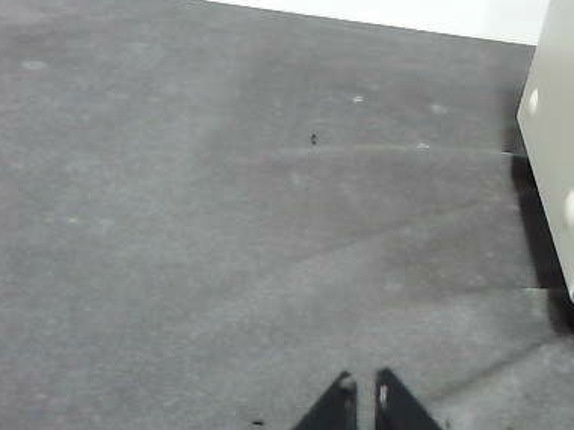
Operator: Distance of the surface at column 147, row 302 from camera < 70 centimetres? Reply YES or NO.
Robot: YES
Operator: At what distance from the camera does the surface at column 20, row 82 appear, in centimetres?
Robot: approx. 50.6 centimetres
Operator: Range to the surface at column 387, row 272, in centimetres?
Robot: approx. 34.7 centimetres
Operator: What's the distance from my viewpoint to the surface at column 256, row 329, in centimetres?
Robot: approx. 30.5 centimetres
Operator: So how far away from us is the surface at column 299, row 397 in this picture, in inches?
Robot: approx. 10.7 inches
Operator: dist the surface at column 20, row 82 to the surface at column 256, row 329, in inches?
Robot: approx. 11.8 inches
